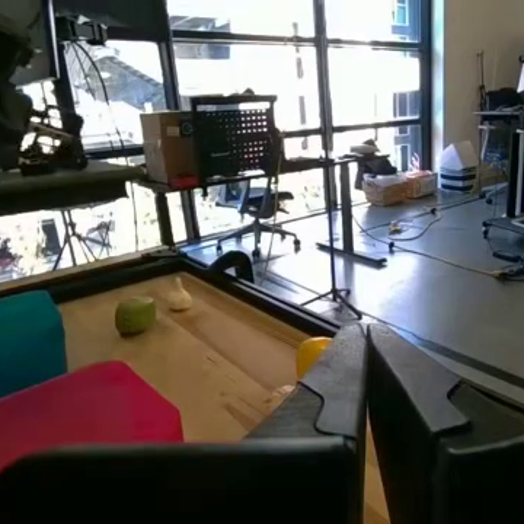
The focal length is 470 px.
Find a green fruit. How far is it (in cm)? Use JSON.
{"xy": [136, 312], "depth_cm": 56.4}
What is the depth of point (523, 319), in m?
2.432
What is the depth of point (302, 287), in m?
3.028
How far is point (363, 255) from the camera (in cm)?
349.4
